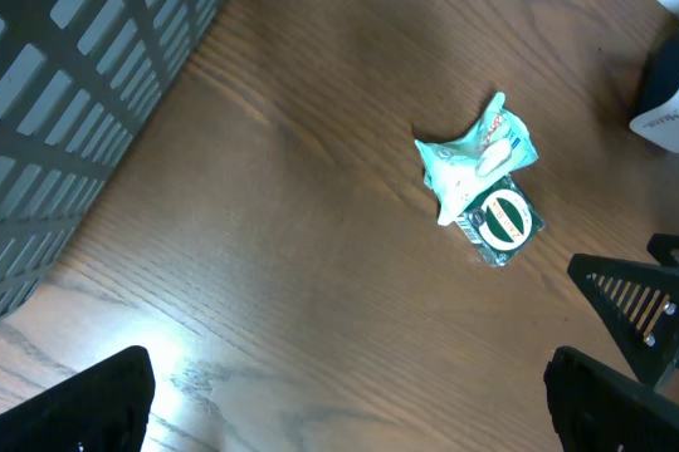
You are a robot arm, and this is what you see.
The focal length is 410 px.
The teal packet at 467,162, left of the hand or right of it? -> right
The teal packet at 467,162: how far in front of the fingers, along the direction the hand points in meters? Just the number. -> 0.268
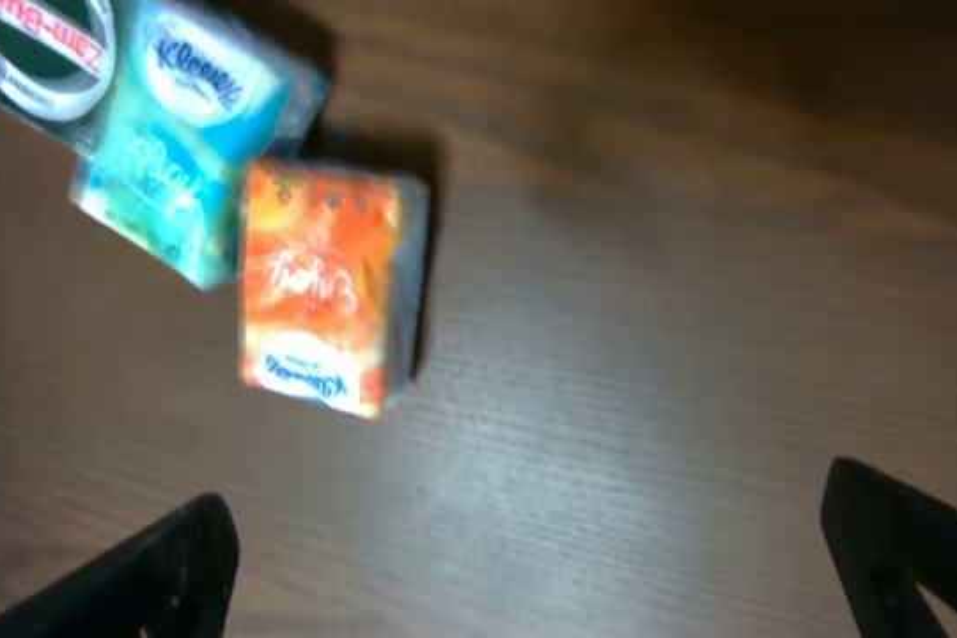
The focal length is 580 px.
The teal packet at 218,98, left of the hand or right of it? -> left
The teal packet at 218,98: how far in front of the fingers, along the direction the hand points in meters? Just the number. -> 0.105
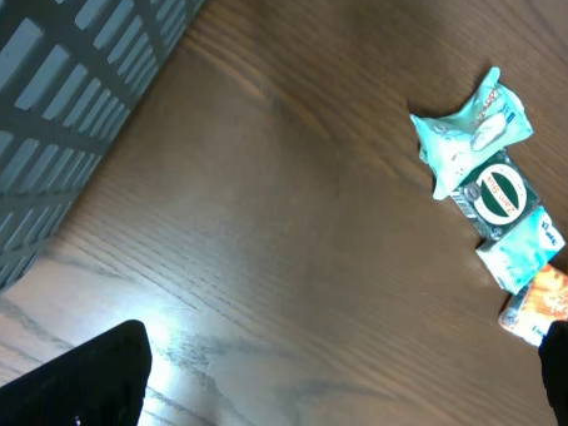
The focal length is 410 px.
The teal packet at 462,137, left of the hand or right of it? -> right
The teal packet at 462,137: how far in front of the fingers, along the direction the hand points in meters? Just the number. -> 0.269
